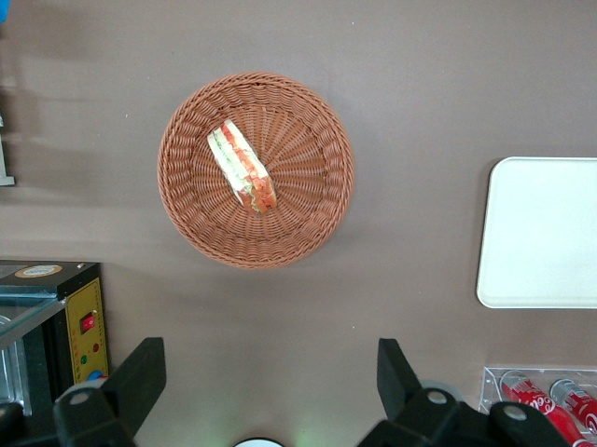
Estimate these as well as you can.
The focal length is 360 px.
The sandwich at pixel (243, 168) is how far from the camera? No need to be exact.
49 centimeters

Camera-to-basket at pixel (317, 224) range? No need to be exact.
58 centimeters

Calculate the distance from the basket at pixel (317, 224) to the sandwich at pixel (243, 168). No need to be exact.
16 centimeters

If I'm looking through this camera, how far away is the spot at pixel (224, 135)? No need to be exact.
54 centimeters

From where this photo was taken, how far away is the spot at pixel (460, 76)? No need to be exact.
56 centimeters

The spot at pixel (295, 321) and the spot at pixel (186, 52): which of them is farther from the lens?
The spot at pixel (295, 321)

